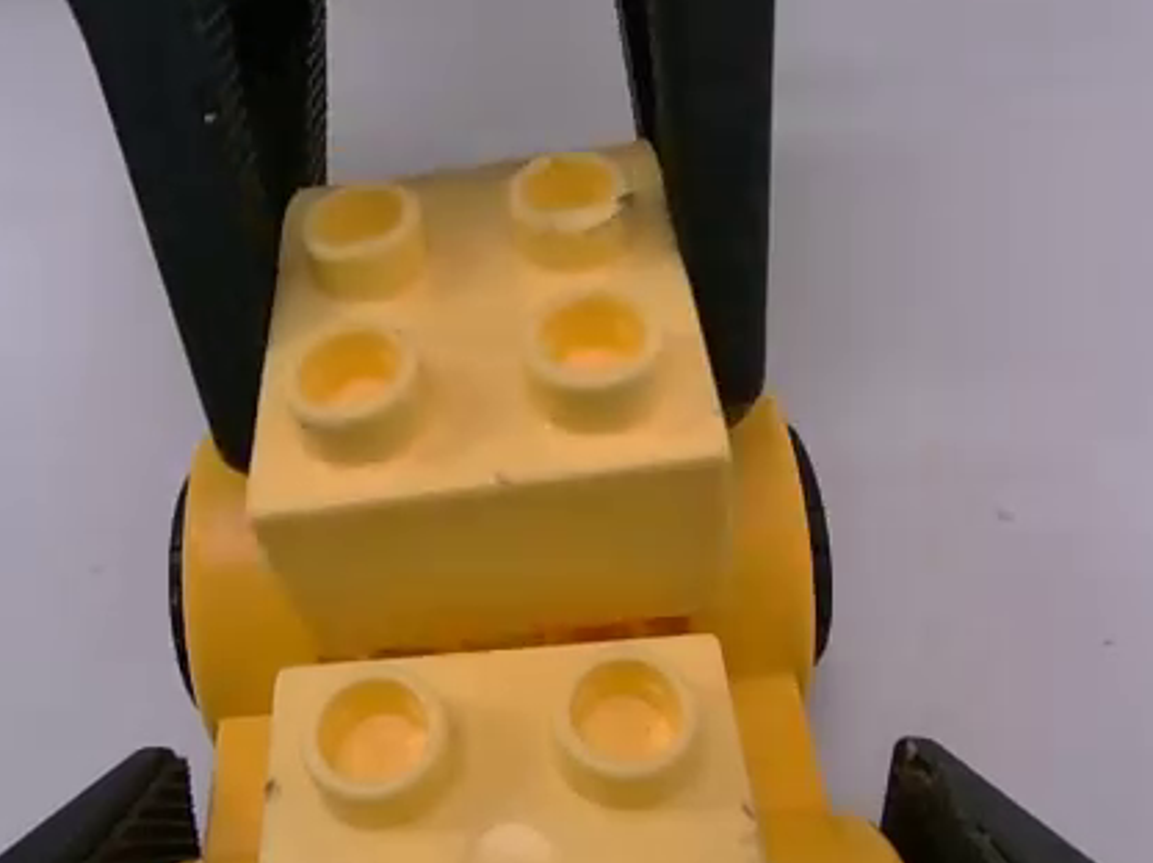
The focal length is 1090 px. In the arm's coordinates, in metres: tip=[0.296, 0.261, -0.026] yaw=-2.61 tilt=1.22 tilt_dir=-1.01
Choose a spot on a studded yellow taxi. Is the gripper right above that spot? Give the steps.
Studded yellow taxi: at (501, 565)
Going straight down, the gripper lands at: (533, 806)
Gap right in the picture ~ 0.000 m
Gap up in the picture ~ 0.006 m
Picture right, in the arm's axes = (cos(yaw), sin(yaw)) = (cos(-2.61), sin(-2.61)) = (-0.862, -0.507)
Picture up, in the arm's axes = (-sin(yaw), cos(yaw)) = (0.507, -0.862)
Move = gap right * picture right + gap up * picture up = 0.000 * (-0.862, -0.507) + 0.006 * (0.507, -0.862) = (0.003, -0.005) m
New position = tip + move = (0.296, 0.261) + (0.003, -0.005) = (0.299, 0.256) m
Distance to move = sqrt(0.003**2 + (-0.005)**2) = 0.006 m
Lined up (within 0.02 m)? 0.006 < 0.02, so yes
